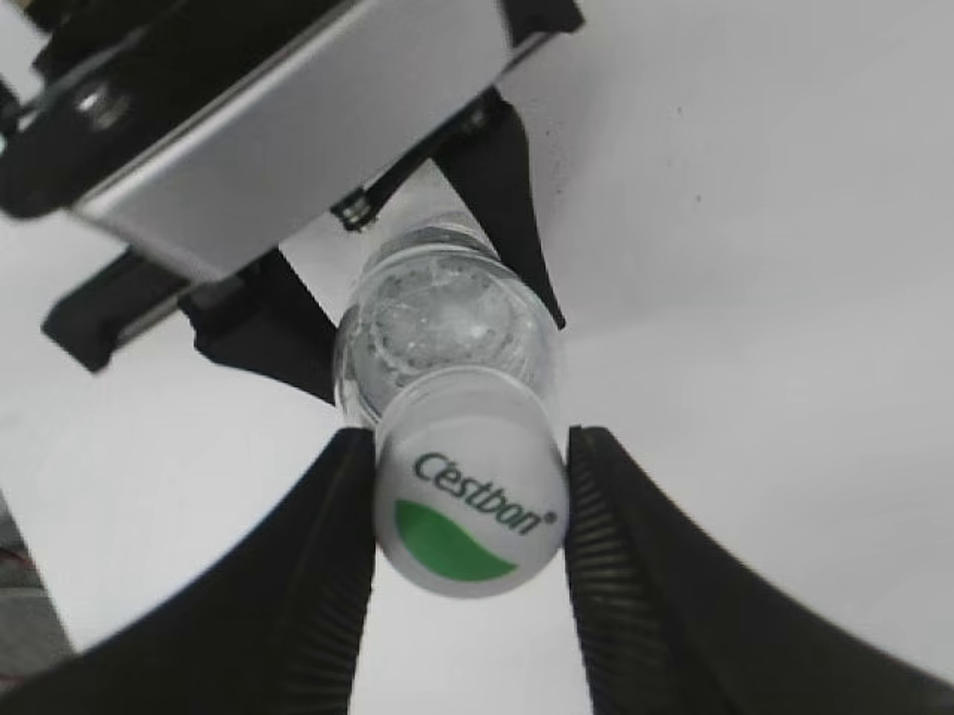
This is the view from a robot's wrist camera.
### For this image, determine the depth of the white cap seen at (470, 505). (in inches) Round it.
4 inches

